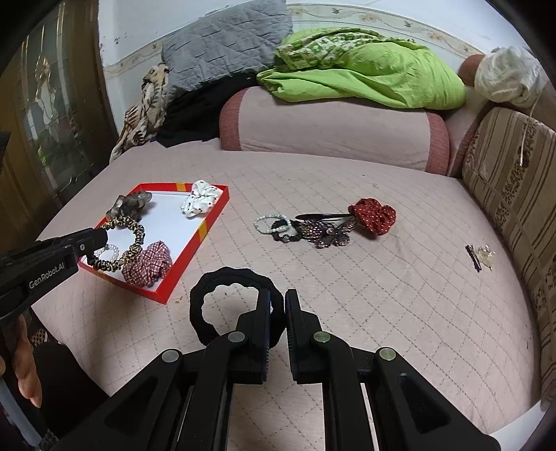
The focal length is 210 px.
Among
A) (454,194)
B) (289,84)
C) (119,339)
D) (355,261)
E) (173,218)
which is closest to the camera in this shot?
(119,339)

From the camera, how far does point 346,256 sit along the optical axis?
317 mm

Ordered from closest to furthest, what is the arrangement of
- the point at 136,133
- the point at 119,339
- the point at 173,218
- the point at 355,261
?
the point at 119,339 → the point at 355,261 → the point at 173,218 → the point at 136,133

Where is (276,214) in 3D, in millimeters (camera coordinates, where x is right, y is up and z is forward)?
(4, 45, 393)

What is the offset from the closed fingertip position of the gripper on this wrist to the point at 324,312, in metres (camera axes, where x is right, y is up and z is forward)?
(0.061, -0.055, 0.122)

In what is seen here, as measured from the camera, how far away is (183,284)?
28.6 cm

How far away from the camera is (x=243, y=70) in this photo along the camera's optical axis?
2.007 ft

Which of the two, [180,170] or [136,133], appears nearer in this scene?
[180,170]

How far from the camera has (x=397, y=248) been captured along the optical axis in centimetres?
31.8

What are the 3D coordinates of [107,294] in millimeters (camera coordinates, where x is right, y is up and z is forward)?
(-274, -90, 263)

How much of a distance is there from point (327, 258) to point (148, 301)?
0.274m

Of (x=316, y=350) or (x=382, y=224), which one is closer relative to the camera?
(x=316, y=350)

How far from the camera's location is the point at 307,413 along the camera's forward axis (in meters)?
0.163

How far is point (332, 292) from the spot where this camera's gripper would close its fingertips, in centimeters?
16.4

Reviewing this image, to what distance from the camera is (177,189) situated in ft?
1.483

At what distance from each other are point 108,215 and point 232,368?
0.449 metres

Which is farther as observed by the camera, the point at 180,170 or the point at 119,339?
the point at 180,170

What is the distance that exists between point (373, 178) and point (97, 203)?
0.796 metres

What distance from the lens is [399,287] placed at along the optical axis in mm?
265

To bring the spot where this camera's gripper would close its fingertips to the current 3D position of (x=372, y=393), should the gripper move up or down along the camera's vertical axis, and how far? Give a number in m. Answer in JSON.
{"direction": "down", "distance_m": 0.017}

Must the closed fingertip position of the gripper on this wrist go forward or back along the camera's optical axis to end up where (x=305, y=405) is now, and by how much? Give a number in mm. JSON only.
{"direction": "forward", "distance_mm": 41}

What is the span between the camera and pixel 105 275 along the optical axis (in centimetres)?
26.9

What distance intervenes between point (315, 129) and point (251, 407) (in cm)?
66.9

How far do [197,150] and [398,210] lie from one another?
25.49 inches

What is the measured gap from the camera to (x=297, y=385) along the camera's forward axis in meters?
0.186

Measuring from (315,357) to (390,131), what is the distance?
673 mm

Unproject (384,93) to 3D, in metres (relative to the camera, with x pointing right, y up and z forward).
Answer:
(0.328, 0.438, 0.466)
